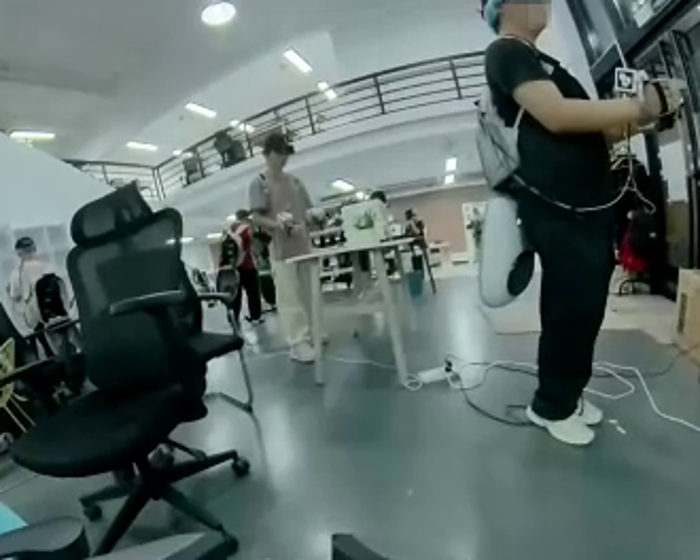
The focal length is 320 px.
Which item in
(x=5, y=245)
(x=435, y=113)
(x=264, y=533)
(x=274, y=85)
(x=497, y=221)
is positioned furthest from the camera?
(x=274, y=85)

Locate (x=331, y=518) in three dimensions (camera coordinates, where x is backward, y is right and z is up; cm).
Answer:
(-77.5, -2.6, -69.3)

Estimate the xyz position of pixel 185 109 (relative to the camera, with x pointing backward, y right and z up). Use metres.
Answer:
(-6.612, -3.392, 4.026)

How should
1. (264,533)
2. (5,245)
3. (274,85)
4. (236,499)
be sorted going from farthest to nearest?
(274,85), (5,245), (236,499), (264,533)

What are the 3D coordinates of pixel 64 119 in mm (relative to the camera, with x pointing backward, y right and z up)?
(-5544, -5940, 4134)

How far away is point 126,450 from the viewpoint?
497mm

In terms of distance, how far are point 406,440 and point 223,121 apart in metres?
7.747

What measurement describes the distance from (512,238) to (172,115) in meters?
7.876

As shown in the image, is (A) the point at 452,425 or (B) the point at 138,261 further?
(A) the point at 452,425

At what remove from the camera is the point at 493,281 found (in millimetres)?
1214

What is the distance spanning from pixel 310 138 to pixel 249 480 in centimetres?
565.2

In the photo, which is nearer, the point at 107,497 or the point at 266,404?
the point at 107,497

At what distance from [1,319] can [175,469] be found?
154.3 cm

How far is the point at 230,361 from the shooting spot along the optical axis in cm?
249.5

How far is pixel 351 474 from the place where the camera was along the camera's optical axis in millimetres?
982

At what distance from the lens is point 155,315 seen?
2.154 feet

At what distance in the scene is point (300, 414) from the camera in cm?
146.3

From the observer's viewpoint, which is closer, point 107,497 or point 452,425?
point 107,497

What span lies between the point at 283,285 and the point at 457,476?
67.75 inches

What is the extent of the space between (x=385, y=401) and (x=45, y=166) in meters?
4.520

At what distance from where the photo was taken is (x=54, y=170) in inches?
119.28

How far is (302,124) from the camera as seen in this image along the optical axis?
622.7 centimetres

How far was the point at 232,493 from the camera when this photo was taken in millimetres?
902
